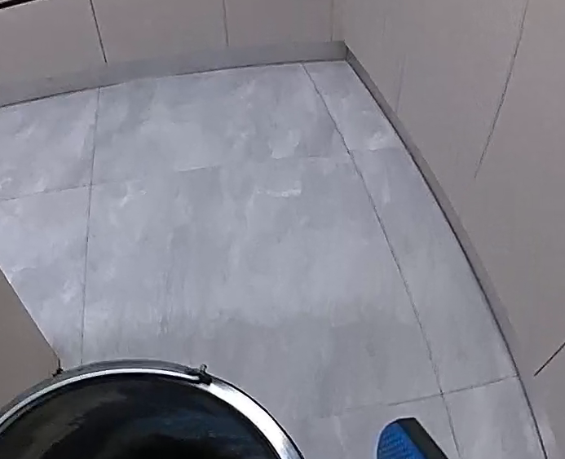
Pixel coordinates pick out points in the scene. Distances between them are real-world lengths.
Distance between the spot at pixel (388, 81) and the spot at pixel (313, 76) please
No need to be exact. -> 38 cm
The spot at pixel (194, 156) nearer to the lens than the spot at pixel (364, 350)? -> no
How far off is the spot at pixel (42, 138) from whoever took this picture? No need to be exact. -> 153 cm
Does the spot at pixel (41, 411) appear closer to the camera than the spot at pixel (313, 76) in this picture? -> yes
